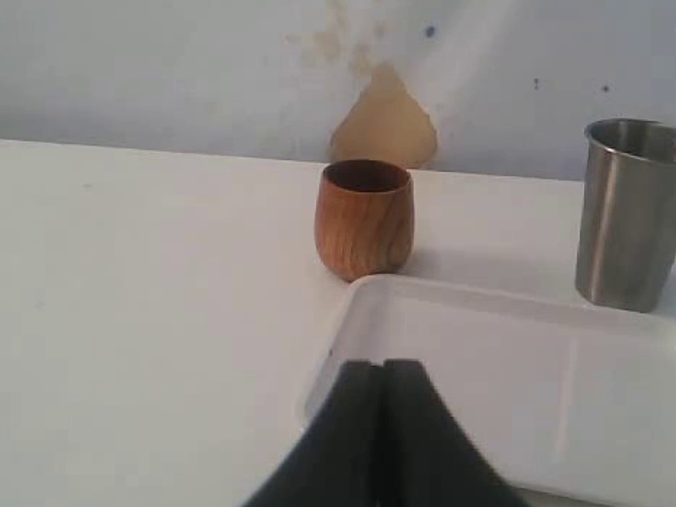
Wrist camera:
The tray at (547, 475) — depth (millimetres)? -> ~363 mm
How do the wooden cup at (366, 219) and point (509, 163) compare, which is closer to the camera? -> The wooden cup at (366, 219)
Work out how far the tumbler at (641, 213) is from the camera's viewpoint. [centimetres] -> ~44.4 cm
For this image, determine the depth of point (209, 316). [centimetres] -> ~49.0 cm
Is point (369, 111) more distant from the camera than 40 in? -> No
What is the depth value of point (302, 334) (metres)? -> ~0.475 m
